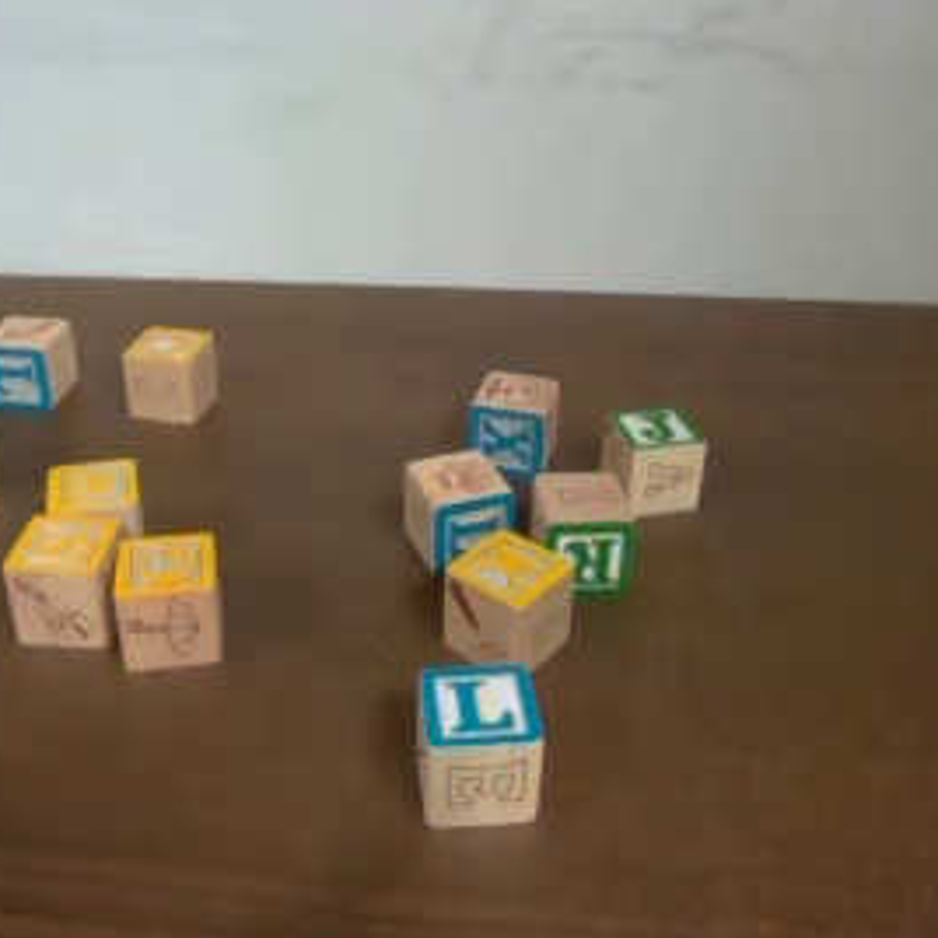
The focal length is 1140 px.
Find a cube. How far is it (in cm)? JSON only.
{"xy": [481, 733], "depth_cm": 29.4}
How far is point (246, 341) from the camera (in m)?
0.565
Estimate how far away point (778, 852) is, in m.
0.300
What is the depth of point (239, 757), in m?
0.328
